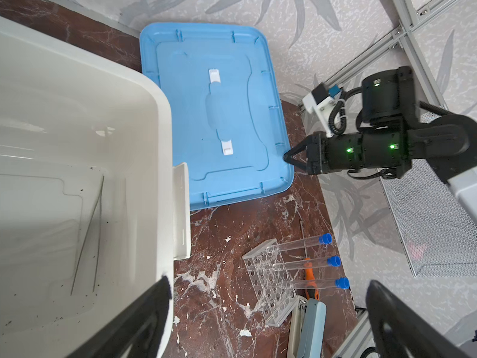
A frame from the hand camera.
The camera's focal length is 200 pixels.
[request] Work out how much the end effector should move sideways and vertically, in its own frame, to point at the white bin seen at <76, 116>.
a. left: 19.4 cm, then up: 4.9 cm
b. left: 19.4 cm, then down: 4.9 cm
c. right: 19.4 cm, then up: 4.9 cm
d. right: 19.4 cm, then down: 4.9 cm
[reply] a.
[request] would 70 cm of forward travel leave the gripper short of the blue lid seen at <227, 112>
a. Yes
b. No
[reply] b.
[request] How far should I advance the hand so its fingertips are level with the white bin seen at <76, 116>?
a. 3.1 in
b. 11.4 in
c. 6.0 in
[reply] c.
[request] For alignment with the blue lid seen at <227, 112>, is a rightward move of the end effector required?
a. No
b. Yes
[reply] a.
